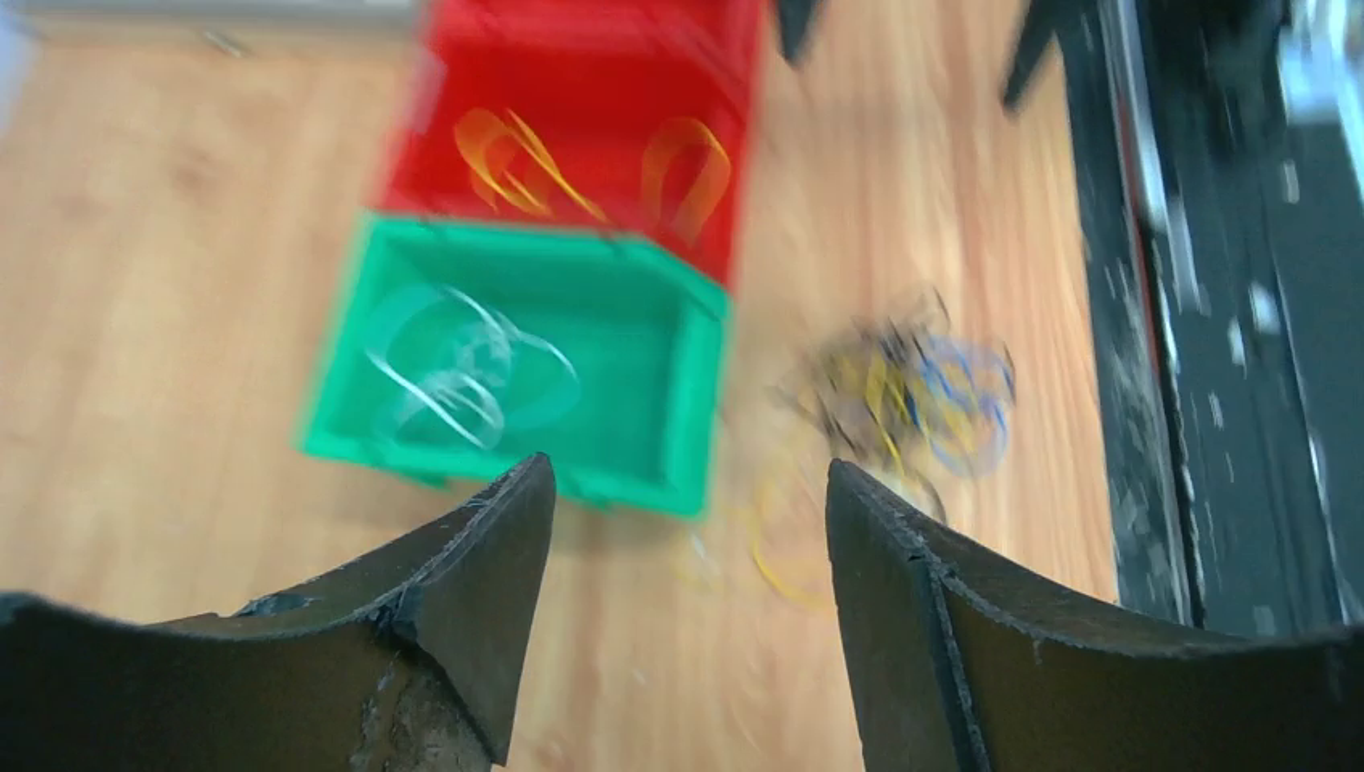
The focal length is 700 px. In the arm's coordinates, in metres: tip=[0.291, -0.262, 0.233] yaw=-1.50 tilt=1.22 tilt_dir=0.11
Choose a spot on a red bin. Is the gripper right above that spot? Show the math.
Red bin: pixel (575, 129)
Spot straight below the gripper: (730, 563)
Offset right in the image: about -0.091 m
Offset up in the image: about 0.255 m
Image right, in the arm's axes = (cos(yaw), sin(yaw)) = (cos(-1.50), sin(-1.50)) = (0.071, -0.997)
Image up, in the arm's axes = (-sin(yaw), cos(yaw)) = (0.997, 0.071)
Move = offset right * image right + offset up * image up = -0.091 * (0.071, -0.997) + 0.255 * (0.997, 0.071) = (0.248, 0.109) m
Goal = tip + move = (0.291, -0.262) + (0.248, 0.109) = (0.539, -0.153) m
Distance to move = sqrt(0.248^2 + 0.109^2) = 0.271 m
Lined up (within 0.02 m)? 0.271 >= 0.02, so no
